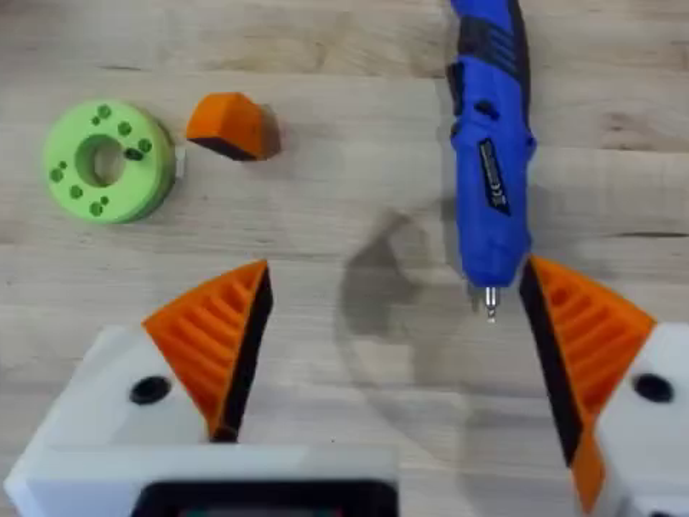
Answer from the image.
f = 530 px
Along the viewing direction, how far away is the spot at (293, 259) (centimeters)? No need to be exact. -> 39 cm
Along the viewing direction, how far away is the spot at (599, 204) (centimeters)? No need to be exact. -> 36 cm
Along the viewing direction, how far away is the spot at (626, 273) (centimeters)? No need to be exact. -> 36 cm
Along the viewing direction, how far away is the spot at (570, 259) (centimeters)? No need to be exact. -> 36 cm
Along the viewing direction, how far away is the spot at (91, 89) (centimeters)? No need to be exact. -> 41 cm
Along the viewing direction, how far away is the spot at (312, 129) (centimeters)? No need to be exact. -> 39 cm
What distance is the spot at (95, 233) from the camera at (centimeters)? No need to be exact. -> 41 cm
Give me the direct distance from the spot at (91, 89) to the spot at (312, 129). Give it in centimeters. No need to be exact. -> 17 cm
